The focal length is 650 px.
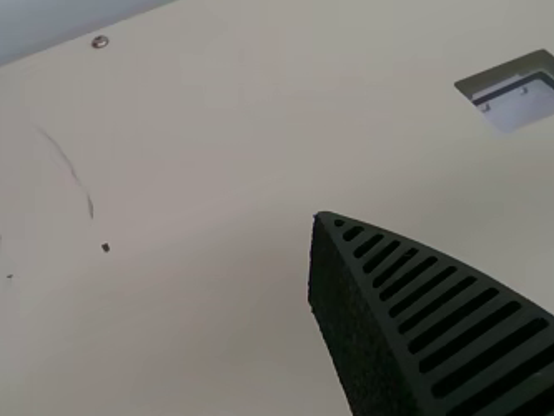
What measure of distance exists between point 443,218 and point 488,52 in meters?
0.138

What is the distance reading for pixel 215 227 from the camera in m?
0.365

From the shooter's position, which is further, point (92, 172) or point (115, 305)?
point (92, 172)

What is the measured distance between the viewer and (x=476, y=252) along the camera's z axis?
13.33 inches

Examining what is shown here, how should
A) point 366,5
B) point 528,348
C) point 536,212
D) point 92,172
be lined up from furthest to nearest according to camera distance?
point 366,5 → point 92,172 → point 536,212 → point 528,348

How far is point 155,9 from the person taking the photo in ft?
1.674

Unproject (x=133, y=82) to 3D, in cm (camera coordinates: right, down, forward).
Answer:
(-10.2, -8.9, 45.5)

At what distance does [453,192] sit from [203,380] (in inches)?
6.56

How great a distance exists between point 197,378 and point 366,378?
0.215m

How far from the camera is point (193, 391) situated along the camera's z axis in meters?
0.303

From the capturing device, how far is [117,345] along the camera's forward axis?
0.322 m

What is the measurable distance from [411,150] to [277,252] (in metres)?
0.101

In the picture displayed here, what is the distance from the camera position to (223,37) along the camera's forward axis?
47.5cm

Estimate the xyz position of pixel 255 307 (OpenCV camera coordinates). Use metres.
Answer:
(-0.011, 0.050, 0.329)

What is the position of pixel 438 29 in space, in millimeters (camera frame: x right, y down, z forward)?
(105, -118, 453)

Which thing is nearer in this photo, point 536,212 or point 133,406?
point 133,406

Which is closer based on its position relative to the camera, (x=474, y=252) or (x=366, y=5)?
(x=474, y=252)

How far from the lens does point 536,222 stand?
345mm

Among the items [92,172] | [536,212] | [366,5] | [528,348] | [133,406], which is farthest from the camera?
[366,5]

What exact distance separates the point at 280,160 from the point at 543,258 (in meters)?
0.148

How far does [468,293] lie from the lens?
10.4 cm

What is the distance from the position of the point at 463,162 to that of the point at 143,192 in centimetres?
18.2

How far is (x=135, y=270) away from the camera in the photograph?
13.81 inches
